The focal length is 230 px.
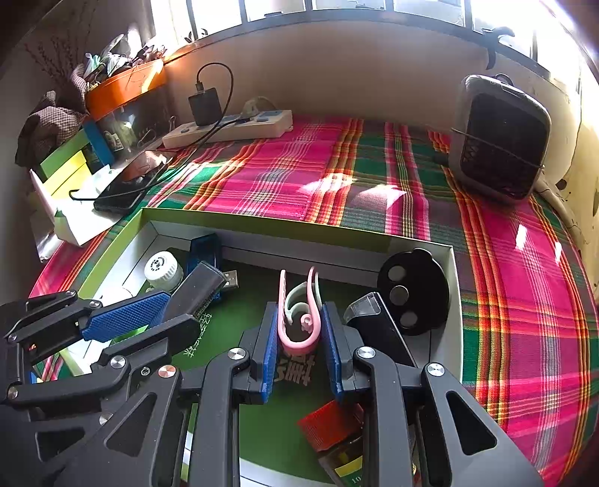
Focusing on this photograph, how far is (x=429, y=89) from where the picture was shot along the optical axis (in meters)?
0.27

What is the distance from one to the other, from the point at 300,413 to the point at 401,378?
5.8 cm

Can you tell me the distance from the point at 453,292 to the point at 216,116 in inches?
17.04

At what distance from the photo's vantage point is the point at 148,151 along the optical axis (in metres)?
0.31

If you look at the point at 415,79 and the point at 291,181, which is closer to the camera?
the point at 291,181

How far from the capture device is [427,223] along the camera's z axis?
17.4 centimetres

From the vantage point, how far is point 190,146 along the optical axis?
34.1cm

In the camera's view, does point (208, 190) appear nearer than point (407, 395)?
No

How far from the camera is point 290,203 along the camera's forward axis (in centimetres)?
20.5

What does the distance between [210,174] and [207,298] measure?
19.7 centimetres

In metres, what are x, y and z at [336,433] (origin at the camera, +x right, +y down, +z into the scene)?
(0.015, 0.070, 0.067)

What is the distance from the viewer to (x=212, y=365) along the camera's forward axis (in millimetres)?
71

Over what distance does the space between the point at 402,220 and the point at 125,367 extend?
0.679ft

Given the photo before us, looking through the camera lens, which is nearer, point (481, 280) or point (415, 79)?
point (481, 280)

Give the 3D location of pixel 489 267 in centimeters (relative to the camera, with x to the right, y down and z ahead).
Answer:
(15.3, 1.3, 13.7)

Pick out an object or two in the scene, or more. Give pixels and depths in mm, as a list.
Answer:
- white bottle cap (161,267): 143 mm
- pink clip (299,347): 105 mm
- black disc (413,290): 106 mm

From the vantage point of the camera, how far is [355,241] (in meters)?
0.13

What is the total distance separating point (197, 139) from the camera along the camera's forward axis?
346 mm
